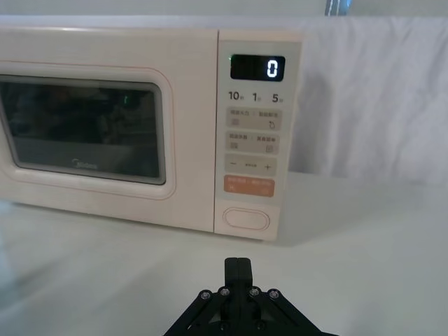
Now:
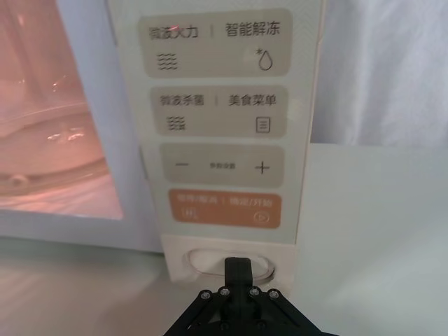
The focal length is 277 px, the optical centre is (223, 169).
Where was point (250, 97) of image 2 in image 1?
[265, 138]
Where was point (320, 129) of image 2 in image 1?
[304, 163]
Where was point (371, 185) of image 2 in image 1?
[331, 198]
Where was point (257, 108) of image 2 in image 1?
[267, 142]
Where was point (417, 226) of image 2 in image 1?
[353, 220]
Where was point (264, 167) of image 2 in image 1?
[268, 167]
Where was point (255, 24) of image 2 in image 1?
[269, 113]
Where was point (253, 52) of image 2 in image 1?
[267, 122]
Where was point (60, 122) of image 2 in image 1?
hidden
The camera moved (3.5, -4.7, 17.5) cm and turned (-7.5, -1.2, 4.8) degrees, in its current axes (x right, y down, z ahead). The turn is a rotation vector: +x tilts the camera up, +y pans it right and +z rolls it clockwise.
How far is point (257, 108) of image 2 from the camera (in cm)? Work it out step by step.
Match in image 1: (267, 142)
Lens distortion: small
Corrected for the turn = (267, 142) rotated by (7.5, 1.2, -4.8) degrees = (270, 101)
Parallax in x = 270 - 257 = 13 px
Pixels from centre = 270 - 223 = 47 px
Depth = (focal length · move right - pixels from centre · move ahead) / parallax = (277 · 3.5 - 47 · 17.5) / 13 = (969.5 - 822.5) / 13 = 147 / 13 = 11.3 cm
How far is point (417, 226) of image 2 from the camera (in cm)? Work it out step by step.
Match in image 1: (353, 220)
Lens distortion: small
Corrected for the turn = (353, 220) rotated by (7.5, 1.2, -4.8) degrees = (361, 172)
Parallax in x = 361 - 417 = -56 px
Pixels from centre = 361 - 223 = 138 px
Depth = (focal length · move right - pixels from centre · move ahead) / parallax = (277 · 3.5 - 138 · 17.5) / (-56) = (969.5 - 2415) / (-56) = -1445.5 / (-56) = 25.8 cm
